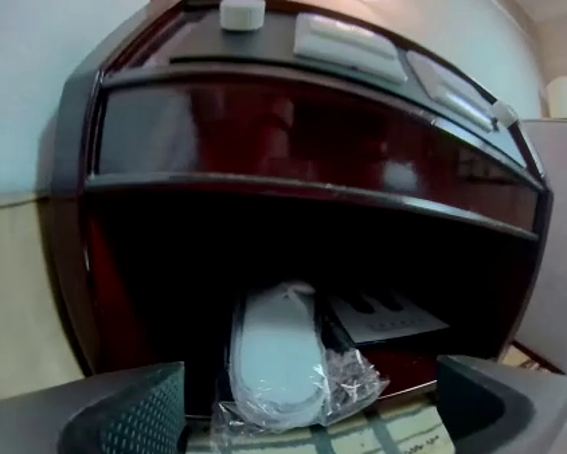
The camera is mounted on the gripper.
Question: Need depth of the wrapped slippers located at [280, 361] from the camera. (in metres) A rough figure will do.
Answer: around 0.15 metres

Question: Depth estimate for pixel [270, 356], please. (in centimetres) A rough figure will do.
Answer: around 15 centimetres

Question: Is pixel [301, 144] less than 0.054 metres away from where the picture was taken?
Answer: nope

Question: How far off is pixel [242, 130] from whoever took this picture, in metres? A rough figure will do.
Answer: around 0.11 metres

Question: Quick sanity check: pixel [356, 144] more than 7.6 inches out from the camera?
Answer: nope

